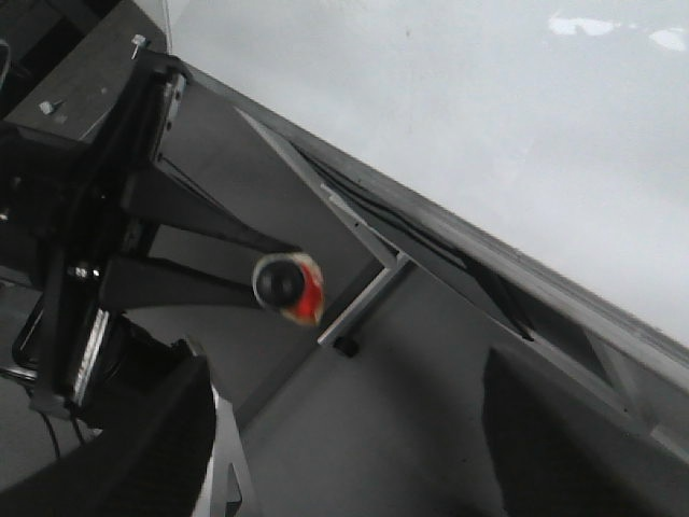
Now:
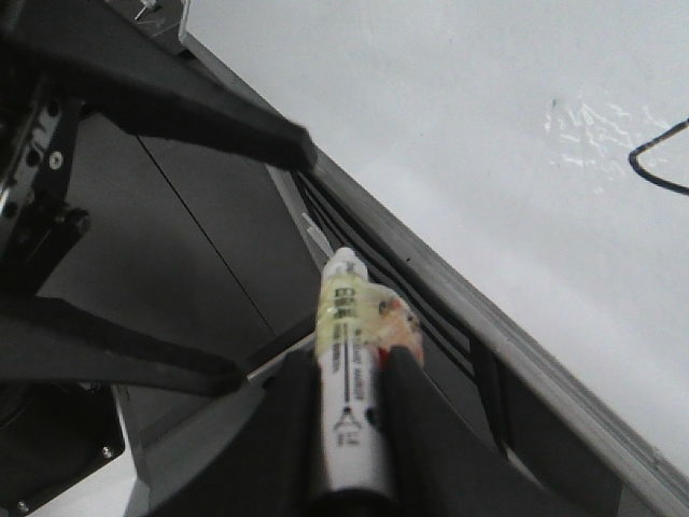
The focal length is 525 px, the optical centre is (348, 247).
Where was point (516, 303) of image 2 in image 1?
[425, 184]
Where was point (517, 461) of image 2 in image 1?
[541, 339]
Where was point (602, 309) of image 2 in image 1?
[468, 167]
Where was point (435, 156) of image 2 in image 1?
[356, 96]
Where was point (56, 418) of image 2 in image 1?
[146, 365]
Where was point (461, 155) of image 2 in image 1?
[370, 89]
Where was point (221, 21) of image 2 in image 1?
[196, 37]
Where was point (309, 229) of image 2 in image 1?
[331, 198]
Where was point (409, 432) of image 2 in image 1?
on the gripper
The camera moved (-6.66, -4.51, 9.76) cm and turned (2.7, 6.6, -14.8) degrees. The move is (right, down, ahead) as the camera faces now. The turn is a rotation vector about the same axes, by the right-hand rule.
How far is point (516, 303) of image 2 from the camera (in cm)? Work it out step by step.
In image 1: (425, 184)
Lens distortion: small
Corrected for the turn = (425, 184) rotated by (-2.7, -6.6, 14.8) degrees = (375, 223)
Parallax in x = 375 - 516 = -141 px
Pixels from centre = 375 - 348 = 27 px
Depth = (focal length * move right - pixels from centre * move ahead) / parallax = (525 * (-6.66) - 27 * 9.76) / (-141) = (-3496.5 - 263.52) / (-141) = -3760.02 / (-141) = 26.7 cm
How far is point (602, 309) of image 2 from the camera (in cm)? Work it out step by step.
In image 1: (468, 167)
Lens distortion: small
Corrected for the turn = (468, 167) rotated by (-2.7, -6.6, 14.8) degrees = (419, 218)
Parallax in x = 419 - 602 = -183 px
Pixels from centre = 419 - 348 = 71 px
Depth = (focal length * move right - pixels from centre * move ahead) / parallax = (525 * (-6.66) - 71 * 9.76) / (-183) = (-3496.5 - 692.96) / (-183) = -4189.46 / (-183) = 22.9 cm
